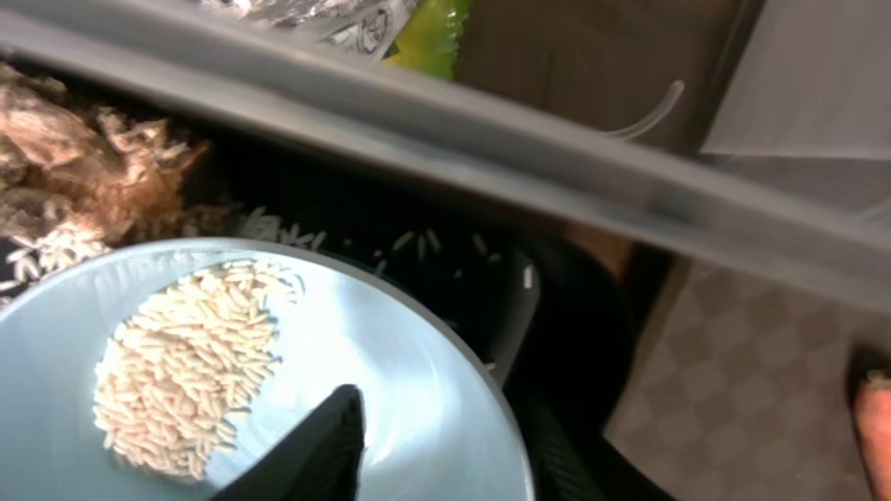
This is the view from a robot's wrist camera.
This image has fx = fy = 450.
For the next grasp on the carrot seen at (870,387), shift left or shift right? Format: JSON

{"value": "right"}

